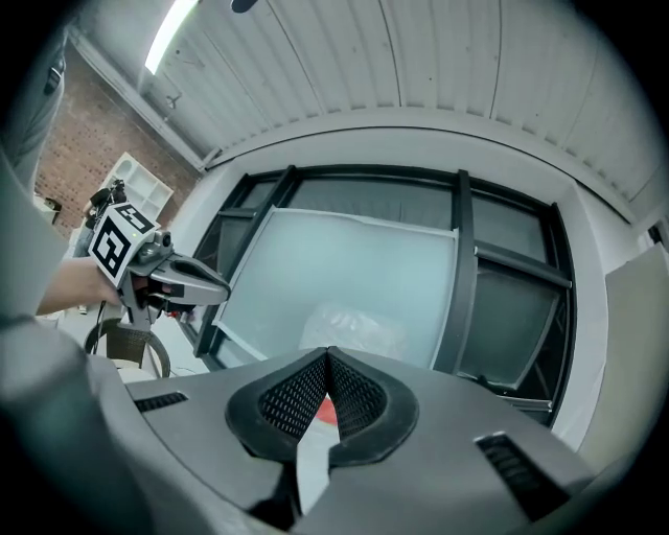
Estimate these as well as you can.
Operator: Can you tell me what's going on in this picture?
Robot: A wide-angle view past a gripper's dark jaws shows a room with a large dark-framed window, a pale panelled ceiling and a hand holding another gripper-like device on the left.
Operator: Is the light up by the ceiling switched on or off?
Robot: Switched on
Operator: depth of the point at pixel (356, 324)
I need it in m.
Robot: The point at pixel (356, 324) sits about 0.311 meters away.
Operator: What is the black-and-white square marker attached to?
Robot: The marker is on the grey handheld device at the left.
